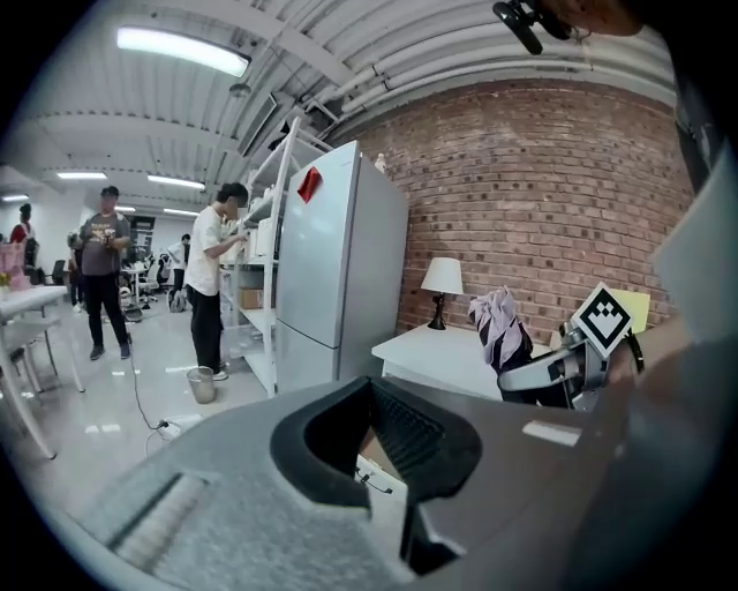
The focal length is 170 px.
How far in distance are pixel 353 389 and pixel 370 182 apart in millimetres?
800

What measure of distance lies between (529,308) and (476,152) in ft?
3.124

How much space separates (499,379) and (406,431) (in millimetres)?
203

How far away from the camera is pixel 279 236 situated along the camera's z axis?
1.013 metres

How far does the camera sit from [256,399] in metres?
1.045

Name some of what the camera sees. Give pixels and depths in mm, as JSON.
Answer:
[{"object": "umbrella", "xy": [497, 327], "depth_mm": 213}, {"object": "fridge", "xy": [340, 266], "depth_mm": 611}]

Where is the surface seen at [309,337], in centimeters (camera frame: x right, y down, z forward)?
(-25.6, 19.1, 72.4)

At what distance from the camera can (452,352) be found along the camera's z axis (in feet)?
1.897

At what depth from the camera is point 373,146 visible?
1.258 m

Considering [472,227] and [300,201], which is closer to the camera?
[300,201]

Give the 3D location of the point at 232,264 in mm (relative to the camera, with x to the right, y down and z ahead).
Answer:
(-1486, -317, 1607)

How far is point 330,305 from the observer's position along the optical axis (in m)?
0.641

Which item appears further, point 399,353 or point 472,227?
point 472,227

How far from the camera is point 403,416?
75 mm

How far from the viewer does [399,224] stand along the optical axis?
0.935 meters

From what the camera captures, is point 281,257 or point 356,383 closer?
point 356,383

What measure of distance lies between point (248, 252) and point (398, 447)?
4.984ft

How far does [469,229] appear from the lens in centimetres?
86.2
